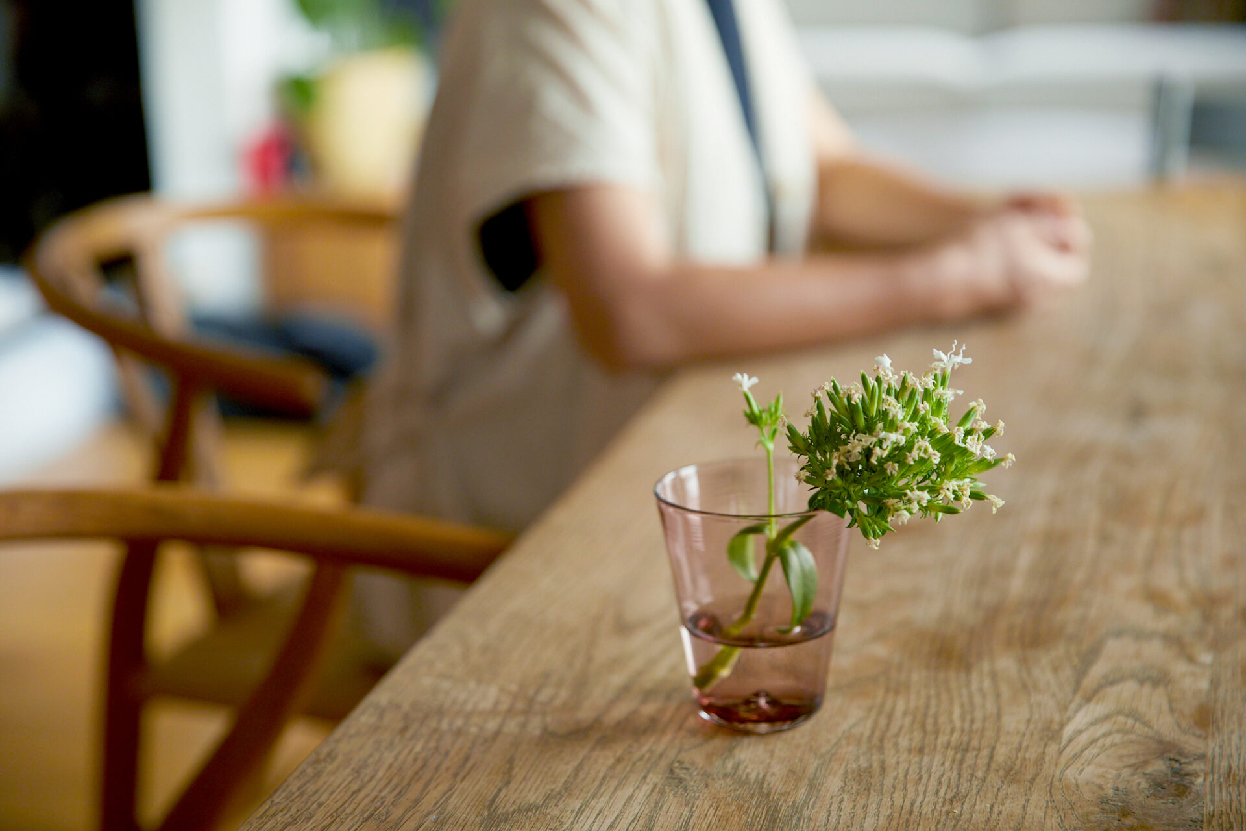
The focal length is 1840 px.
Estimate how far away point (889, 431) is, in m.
0.674
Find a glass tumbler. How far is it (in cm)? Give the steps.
Pixel: (762, 607)
Endpoints: (732, 460), (774, 729)
Size in the image = √((774 - 732)² + (729 - 460)²) = 272 px
Actual size ≈ 10.9 cm
Distance from the camera = focal length × actual size / size in the image = 1840 × 10.9 / 272 = 73.7 cm
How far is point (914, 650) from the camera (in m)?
0.801
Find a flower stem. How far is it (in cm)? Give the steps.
Pixel: (750, 604)
Endpoints: (708, 689), (773, 445)
Size in the image = √((773 - 708)² + (689 - 445)²) = 253 px
Actual size ≈ 10.1 cm
Distance from the camera = focal length × actual size / size in the image = 1840 × 10.1 / 253 = 73.5 cm
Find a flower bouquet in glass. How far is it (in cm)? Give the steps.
Pixel: (809, 527)
Endpoints: (693, 684), (962, 348)
Size in the image = √((962 - 693)² + (684 - 348)²) = 430 px
Actual size ≈ 17.0 cm
Distance from the camera = focal length × actual size / size in the image = 1840 × 17.0 / 430 = 72.7 cm
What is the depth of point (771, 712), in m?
0.743
